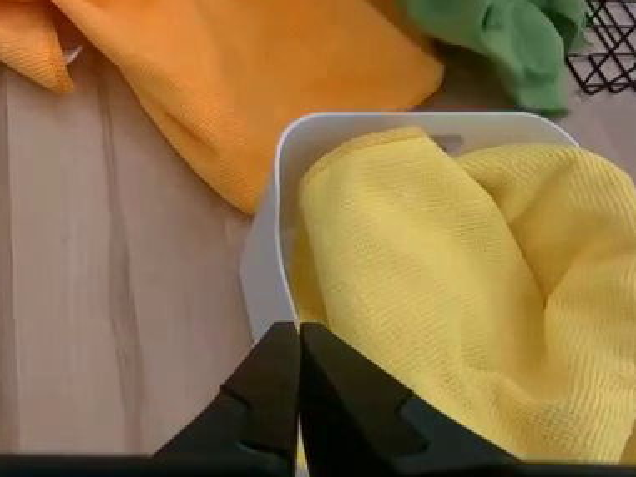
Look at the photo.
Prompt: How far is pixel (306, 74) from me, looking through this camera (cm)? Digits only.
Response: 29.6

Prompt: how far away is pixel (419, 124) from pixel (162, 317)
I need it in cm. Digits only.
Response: 12.8

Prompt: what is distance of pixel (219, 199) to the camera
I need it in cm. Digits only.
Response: 25.7

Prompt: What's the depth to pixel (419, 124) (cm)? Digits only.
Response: 21.0

